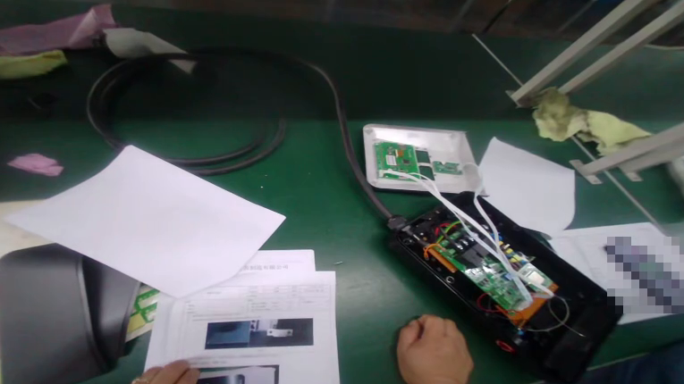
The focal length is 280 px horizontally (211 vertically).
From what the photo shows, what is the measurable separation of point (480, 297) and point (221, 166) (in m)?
0.500

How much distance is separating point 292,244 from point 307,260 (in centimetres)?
4.1

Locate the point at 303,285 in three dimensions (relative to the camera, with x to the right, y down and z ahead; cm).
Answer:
(-5.5, 17.4, 38.6)

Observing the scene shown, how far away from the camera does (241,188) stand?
469 mm

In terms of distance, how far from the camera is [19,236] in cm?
32.9

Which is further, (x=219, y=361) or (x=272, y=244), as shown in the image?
(x=272, y=244)

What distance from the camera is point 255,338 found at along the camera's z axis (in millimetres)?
340

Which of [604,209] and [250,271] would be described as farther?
[604,209]

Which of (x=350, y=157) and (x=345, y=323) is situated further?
(x=350, y=157)

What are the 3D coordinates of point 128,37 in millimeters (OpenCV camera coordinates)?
(-417, -400, 518)

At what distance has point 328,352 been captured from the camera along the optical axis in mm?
359

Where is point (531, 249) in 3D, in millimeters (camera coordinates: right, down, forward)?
(322, 134, 532)

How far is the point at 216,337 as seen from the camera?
32.8 cm

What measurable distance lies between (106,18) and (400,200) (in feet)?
2.621

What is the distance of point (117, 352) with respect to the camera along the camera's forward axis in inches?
11.16

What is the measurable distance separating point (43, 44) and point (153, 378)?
2.726ft

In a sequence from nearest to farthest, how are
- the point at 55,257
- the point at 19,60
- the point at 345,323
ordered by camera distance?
the point at 55,257 < the point at 345,323 < the point at 19,60

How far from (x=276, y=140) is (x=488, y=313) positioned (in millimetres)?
525

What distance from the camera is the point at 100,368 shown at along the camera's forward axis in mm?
268

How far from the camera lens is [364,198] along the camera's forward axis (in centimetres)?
53.4

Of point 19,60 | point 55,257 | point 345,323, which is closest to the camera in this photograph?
point 55,257

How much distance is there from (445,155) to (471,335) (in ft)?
1.470

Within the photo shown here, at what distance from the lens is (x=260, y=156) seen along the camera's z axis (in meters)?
0.523
